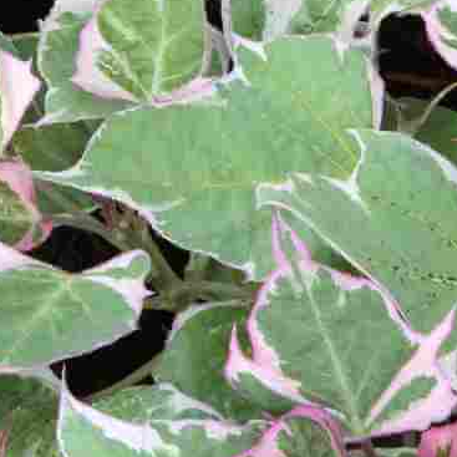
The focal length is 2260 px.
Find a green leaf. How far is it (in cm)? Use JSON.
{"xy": [219, 151], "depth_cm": 67.0}
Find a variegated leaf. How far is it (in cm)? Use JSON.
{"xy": [338, 349], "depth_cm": 63.0}
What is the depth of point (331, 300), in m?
0.63
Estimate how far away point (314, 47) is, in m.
0.67
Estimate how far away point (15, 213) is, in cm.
71.2
